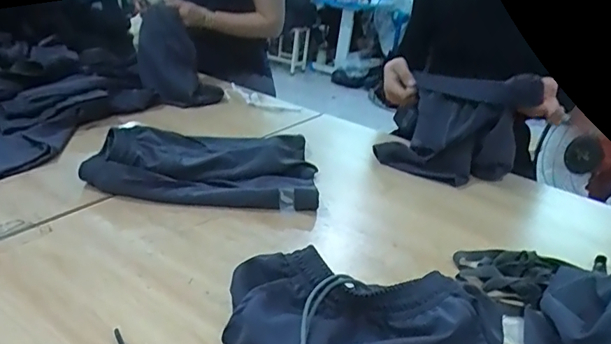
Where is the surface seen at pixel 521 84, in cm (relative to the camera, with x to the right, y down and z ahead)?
(37.9, -15.2, 83.1)

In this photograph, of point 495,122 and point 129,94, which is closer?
point 495,122

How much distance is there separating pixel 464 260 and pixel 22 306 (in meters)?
0.563

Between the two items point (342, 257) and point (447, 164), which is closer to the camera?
point (342, 257)

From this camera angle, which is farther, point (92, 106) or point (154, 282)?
point (92, 106)

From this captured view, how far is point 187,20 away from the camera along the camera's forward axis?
1236 millimetres

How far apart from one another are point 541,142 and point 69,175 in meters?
1.325

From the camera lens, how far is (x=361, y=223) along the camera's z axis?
0.758 meters

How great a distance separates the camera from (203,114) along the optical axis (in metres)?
1.121

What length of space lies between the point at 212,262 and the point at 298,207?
184 millimetres

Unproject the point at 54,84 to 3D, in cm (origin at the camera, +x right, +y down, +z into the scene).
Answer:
(-55.1, -19.1, 104.0)

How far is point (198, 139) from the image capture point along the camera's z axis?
0.900 meters

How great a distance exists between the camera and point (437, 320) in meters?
0.477

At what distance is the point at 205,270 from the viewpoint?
0.608m

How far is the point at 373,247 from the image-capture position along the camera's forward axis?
703 millimetres

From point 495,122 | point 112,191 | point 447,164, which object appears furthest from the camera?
point 447,164

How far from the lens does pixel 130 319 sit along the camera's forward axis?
1.708 ft

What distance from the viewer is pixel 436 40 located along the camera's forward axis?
1145 millimetres

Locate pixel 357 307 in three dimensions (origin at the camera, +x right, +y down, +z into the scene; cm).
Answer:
(5.5, 14.3, 50.0)

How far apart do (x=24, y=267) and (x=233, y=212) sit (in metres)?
0.284

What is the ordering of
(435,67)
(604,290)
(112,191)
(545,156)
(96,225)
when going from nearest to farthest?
(604,290) < (96,225) < (112,191) < (435,67) < (545,156)

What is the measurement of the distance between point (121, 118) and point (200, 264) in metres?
0.570

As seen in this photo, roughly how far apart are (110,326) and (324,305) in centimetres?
22.9
